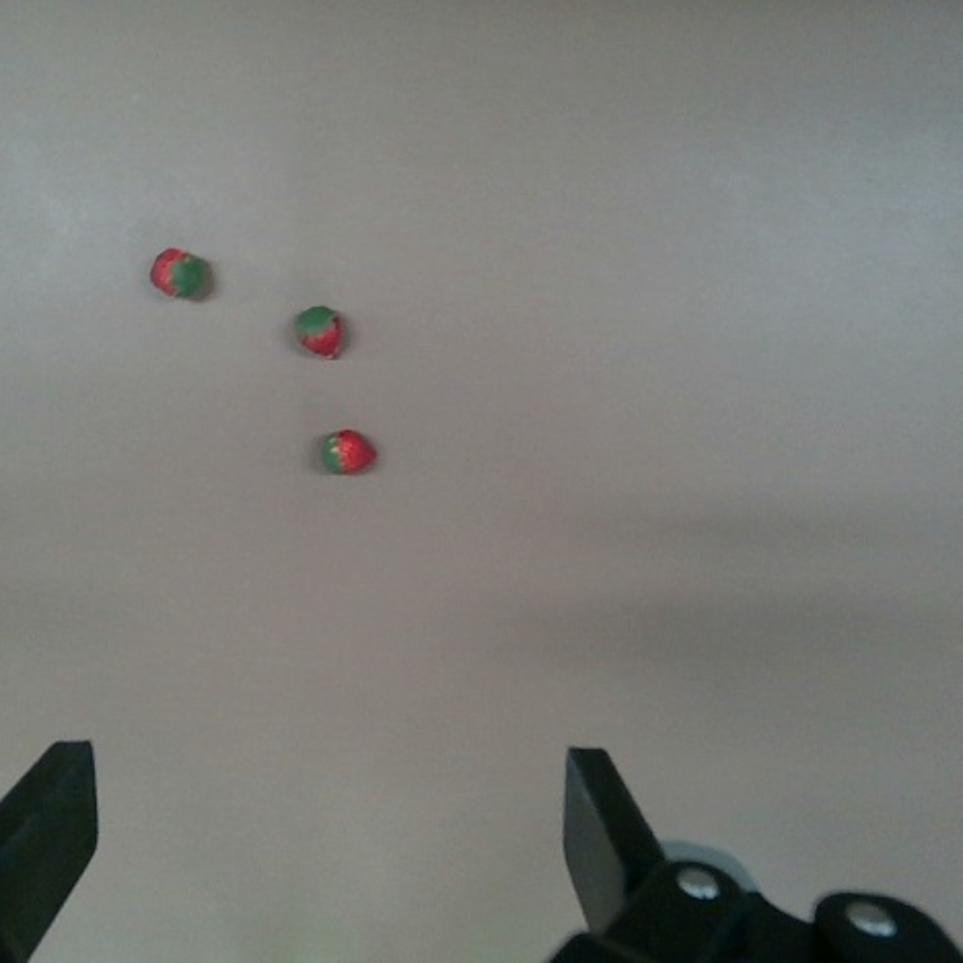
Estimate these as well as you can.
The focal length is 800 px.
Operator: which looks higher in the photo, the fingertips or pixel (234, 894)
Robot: the fingertips
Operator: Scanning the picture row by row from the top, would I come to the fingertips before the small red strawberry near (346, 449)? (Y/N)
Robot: N
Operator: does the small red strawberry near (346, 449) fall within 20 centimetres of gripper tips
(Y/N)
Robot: N
